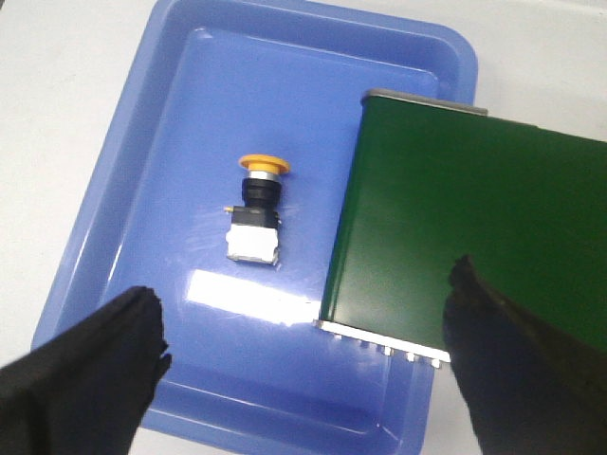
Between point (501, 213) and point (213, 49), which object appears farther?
point (213, 49)

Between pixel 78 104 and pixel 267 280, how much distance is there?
0.694 ft

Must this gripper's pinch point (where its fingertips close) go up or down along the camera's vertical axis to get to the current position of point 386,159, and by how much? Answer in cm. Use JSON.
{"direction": "up", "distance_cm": 6.3}

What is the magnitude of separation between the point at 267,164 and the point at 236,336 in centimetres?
12.4

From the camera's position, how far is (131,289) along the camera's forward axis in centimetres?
10.8

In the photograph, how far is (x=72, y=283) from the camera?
0.315 m

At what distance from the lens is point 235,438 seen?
0.955 ft

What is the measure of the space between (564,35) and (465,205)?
20.6 cm

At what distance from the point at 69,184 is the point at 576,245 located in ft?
1.155

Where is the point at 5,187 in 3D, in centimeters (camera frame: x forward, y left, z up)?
(36.6, 23.1, 1.7)

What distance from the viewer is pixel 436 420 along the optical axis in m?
0.311

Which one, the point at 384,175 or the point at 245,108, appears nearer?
the point at 384,175

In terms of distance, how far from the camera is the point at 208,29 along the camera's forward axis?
1.278 feet

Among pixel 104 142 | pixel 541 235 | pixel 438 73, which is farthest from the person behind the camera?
pixel 438 73

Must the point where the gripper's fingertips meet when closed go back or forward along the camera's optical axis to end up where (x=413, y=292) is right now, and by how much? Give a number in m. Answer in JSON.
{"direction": "forward", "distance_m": 0.153}

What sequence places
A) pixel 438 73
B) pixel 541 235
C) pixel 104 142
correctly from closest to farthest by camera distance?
pixel 541 235 → pixel 104 142 → pixel 438 73

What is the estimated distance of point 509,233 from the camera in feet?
0.905

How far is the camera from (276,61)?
38.6cm

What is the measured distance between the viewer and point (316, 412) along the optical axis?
1.036 feet

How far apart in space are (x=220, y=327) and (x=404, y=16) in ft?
0.945

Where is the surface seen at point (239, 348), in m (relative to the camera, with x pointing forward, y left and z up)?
(0.327, 0.045, -0.098)

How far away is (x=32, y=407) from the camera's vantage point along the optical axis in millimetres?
63

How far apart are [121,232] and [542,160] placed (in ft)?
0.953

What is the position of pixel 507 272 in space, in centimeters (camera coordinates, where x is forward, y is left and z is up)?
(27.1, -11.7, -3.7)

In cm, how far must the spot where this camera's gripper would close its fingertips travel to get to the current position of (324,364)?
22.0

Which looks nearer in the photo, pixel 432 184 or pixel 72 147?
pixel 432 184

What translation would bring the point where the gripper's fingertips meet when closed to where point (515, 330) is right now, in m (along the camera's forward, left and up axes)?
(-0.030, -0.039, 0.011)
